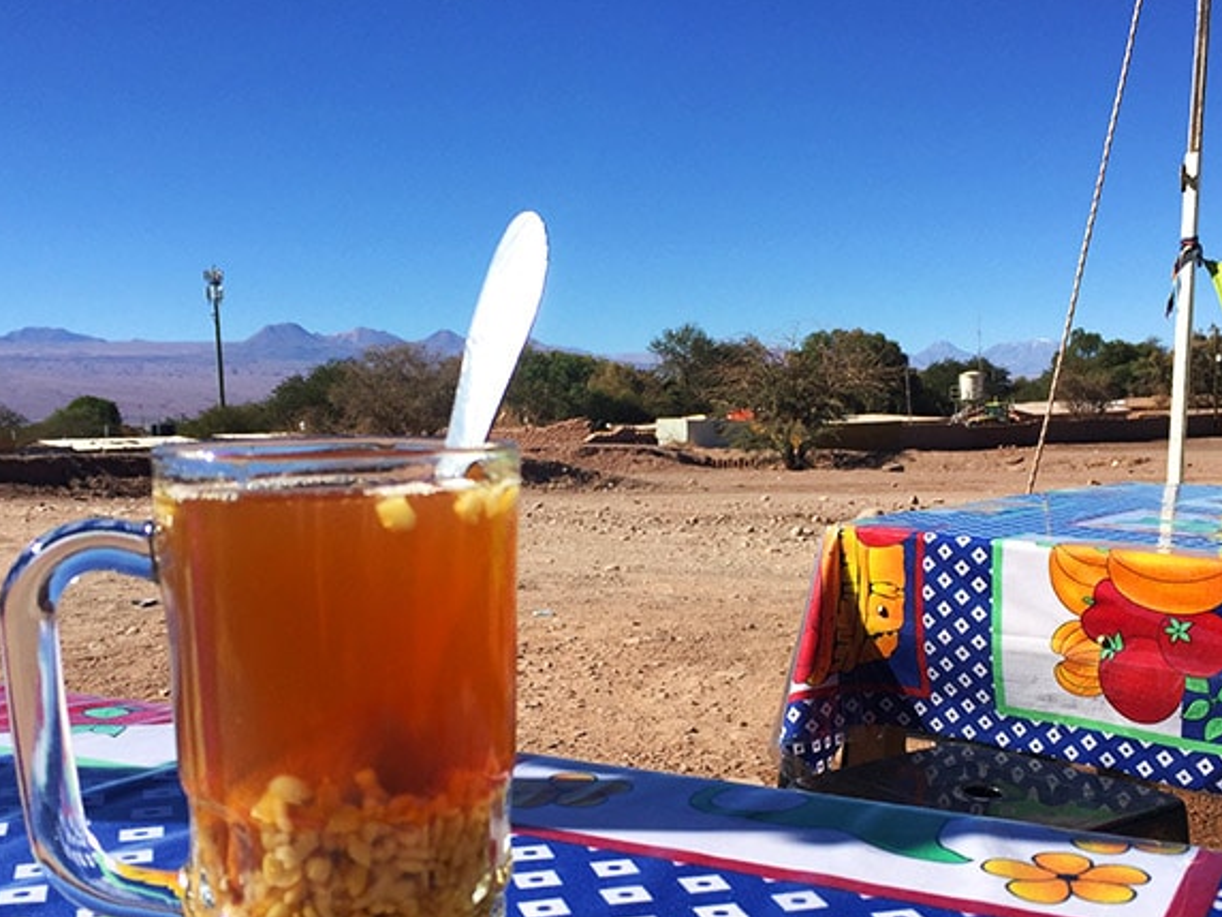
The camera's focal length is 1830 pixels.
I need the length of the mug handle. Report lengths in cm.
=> 9.5 cm
